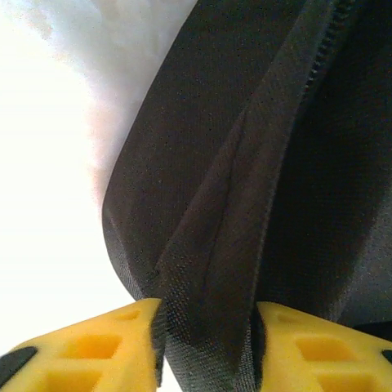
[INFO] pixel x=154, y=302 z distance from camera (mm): 86
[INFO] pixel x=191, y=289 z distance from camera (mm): 92
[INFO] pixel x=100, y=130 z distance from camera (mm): 163
